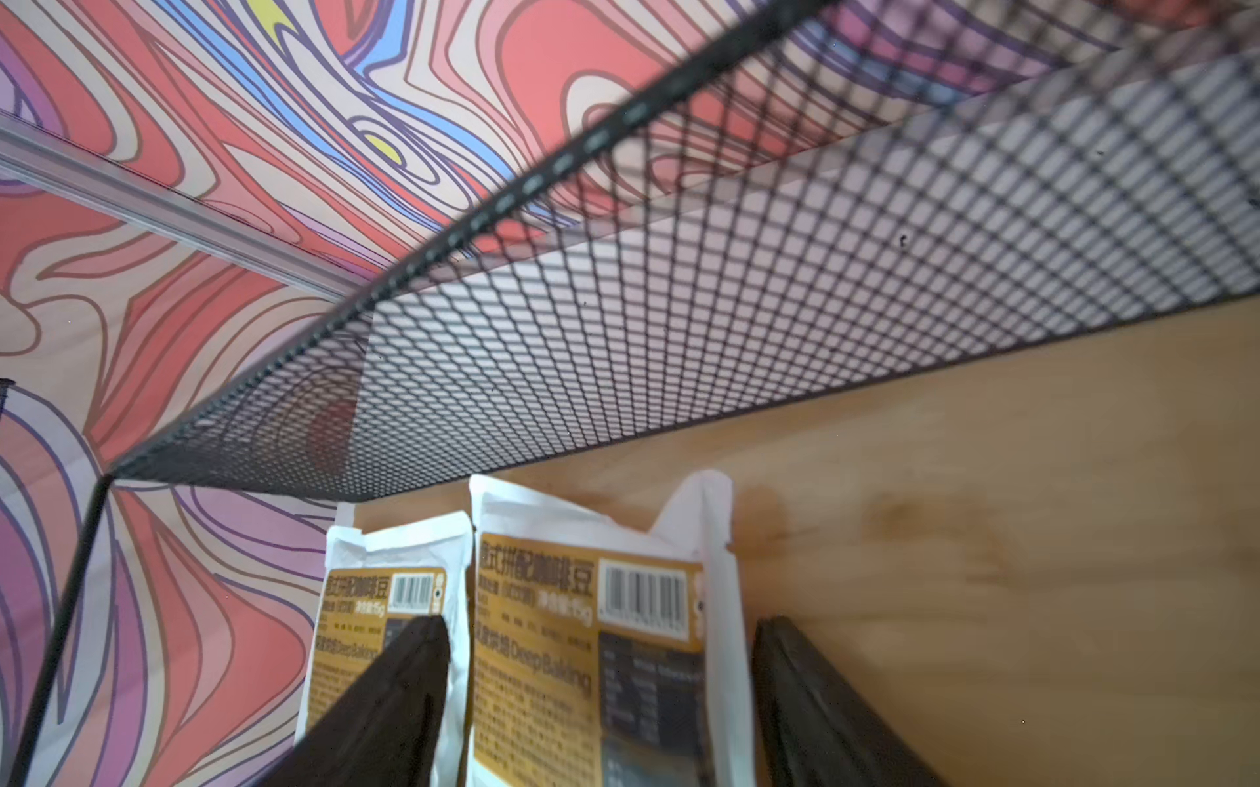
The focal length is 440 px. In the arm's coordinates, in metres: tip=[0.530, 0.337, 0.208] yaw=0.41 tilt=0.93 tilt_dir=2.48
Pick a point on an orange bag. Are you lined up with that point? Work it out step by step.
Orange bag: at (600, 648)
Spot straight below the gripper: (613, 644)
Offset right in the picture ~ -0.004 m
Offset up in the picture ~ -0.002 m
Picture right, in the arm's axes = (cos(yaw), sin(yaw)) = (cos(0.41), sin(0.41)) = (0.917, 0.399)
Picture up, in the arm's axes = (-sin(yaw), cos(yaw)) = (-0.399, 0.917)
Move = offset right * picture right + offset up * picture up = -0.004 * (0.917, 0.399) + (-0.002) * (-0.399, 0.917) = (-0.003, -0.003) m
Target = tip + move = (0.530, 0.337) + (-0.003, -0.003) = (0.527, 0.334) m
Length of the move = sqrt((-0.003)**2 + (-0.003)**2) = 0.004 m
Lined up (within 0.02 m)? 0.004 < 0.02, so yes
